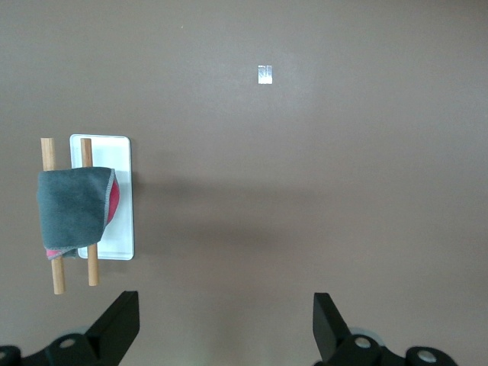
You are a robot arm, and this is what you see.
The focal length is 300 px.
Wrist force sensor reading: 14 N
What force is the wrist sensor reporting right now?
The wrist force sensor is reporting 14 N.

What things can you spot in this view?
I can see a folded cloth, two wooden sticks, a white rectangular tray, a small pale tag and two black gripper fingers.

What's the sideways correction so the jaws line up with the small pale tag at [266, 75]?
right: 4.5 cm

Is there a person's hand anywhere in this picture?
No, there isn't.

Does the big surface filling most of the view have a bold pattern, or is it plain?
It's a plain grey-brown surface with a slight sheen and some soft, darker shadowy patches.

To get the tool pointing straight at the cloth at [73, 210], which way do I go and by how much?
left: 24.4 cm and up: 0.3 cm

